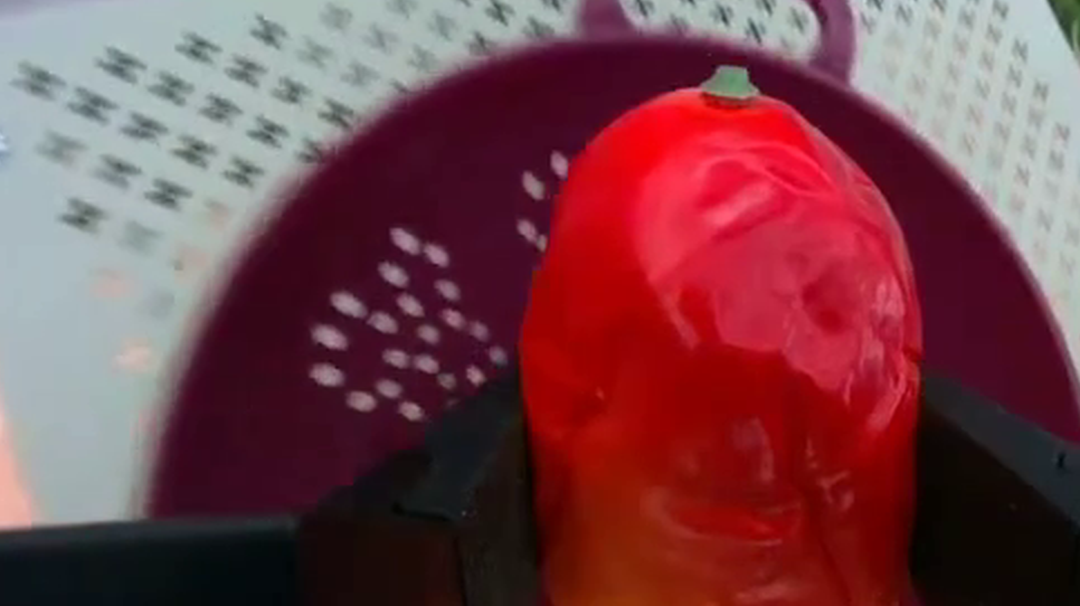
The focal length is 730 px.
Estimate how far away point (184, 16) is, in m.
0.17
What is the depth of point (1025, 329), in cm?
13.6
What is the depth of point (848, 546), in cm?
7.8
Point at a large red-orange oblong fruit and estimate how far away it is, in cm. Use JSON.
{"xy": [721, 356], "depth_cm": 7.4}
